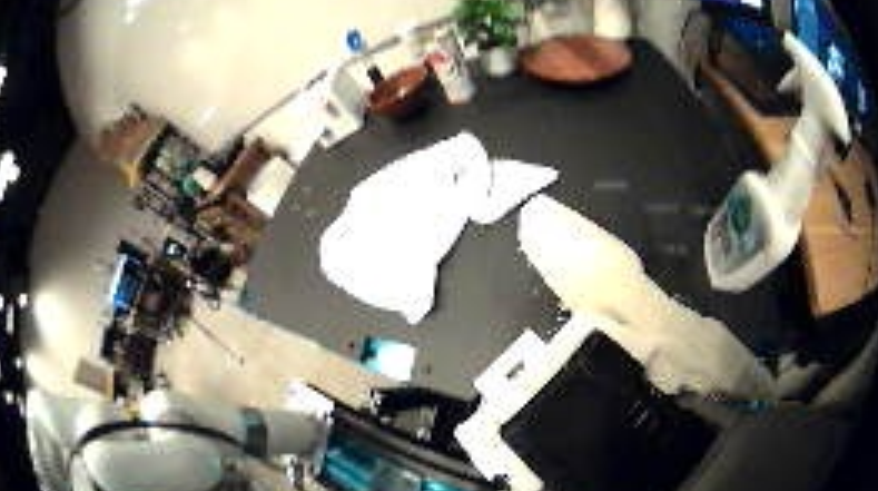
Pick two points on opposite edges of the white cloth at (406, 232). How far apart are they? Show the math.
True size ≈ 32.6 cm
Edge pixels: (351, 291), (484, 151)
Size in the image = √((484 - 351)² + (291 - 151)²) = 193 px
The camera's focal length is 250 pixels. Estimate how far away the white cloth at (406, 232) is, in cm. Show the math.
Depth = focal length · true size / size in the image = 250 · 32.6 / 193 = 42.2 cm
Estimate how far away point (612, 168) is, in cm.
33.8
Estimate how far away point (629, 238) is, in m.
0.28
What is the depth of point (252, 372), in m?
1.55
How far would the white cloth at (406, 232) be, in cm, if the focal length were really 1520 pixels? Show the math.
Depth = focal length · true size / size in the image = 1520 · 32.6 / 193 = 256.7 cm
